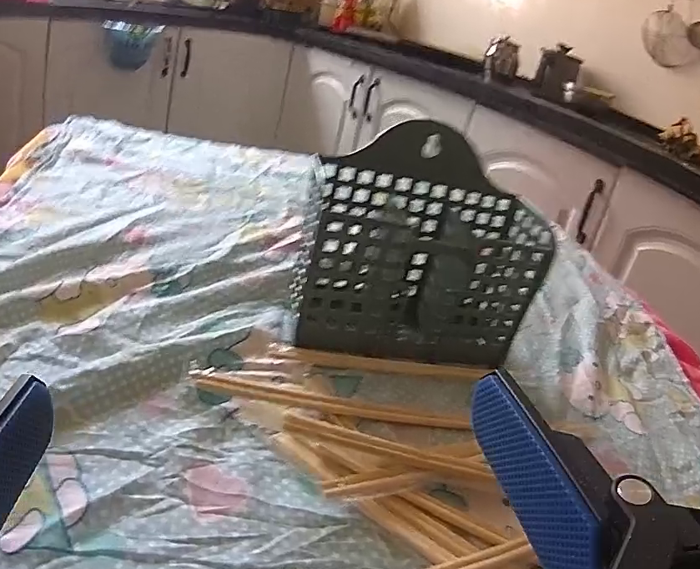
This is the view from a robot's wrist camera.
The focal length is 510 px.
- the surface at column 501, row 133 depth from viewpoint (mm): 1056
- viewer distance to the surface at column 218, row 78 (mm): 1551
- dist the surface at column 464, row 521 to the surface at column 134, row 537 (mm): 166
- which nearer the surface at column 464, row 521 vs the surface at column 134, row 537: surface at column 134, row 537
